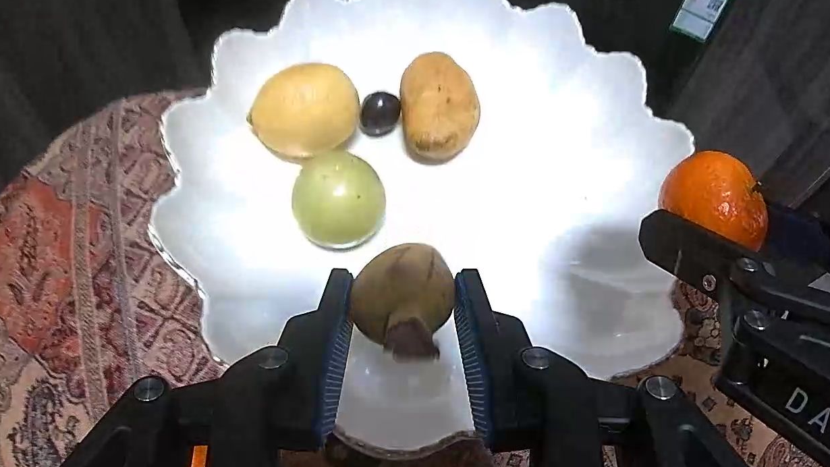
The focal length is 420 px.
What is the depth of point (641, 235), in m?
0.129
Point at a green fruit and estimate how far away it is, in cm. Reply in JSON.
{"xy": [339, 198], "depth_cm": 19.4}
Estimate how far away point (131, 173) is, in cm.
24.4
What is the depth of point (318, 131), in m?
0.219
